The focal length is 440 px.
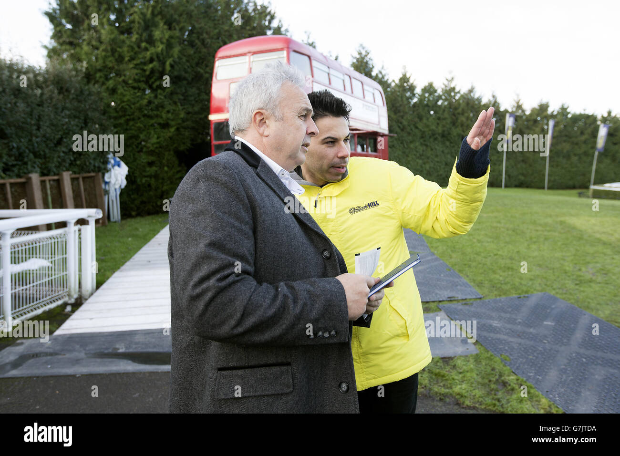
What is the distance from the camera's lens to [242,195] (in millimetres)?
1259

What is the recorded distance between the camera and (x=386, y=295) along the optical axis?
188cm

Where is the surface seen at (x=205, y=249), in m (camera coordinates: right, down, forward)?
(-0.28, 0.06, 1.16)

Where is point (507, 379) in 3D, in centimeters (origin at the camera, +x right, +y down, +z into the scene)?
(149, 114, 330)

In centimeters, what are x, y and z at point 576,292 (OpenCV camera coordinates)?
(329, 79, 540)

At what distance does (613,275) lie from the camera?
6.15 meters

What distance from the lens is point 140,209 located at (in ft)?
51.7

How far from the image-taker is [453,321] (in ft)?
14.6

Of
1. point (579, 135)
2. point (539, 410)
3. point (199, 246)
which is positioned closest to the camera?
point (199, 246)

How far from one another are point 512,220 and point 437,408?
30.3ft

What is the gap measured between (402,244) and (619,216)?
12562 millimetres

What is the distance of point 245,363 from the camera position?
1.30 metres

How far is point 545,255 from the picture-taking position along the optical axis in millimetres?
7359

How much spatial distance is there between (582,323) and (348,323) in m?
4.03

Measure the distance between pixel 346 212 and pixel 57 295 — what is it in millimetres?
4794

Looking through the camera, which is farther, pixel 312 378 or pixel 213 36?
pixel 213 36

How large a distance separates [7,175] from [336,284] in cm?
1073

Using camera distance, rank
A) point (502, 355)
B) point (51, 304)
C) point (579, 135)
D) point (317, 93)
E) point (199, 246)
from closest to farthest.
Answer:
1. point (199, 246)
2. point (317, 93)
3. point (502, 355)
4. point (51, 304)
5. point (579, 135)

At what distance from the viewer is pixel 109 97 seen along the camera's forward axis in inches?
583

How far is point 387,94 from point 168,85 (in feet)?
40.4

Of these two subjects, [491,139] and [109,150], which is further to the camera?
[109,150]

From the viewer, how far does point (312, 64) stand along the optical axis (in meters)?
11.7

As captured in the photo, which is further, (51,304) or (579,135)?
(579,135)
